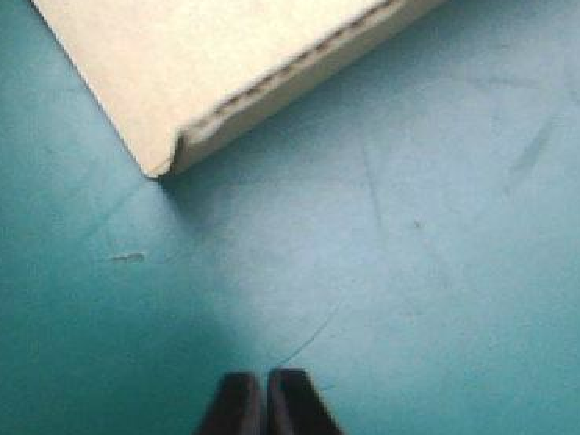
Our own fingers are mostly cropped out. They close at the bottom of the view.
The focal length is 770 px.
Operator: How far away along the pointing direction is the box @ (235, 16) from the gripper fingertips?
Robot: I'd say 8.1 cm.
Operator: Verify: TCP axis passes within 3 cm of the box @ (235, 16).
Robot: No
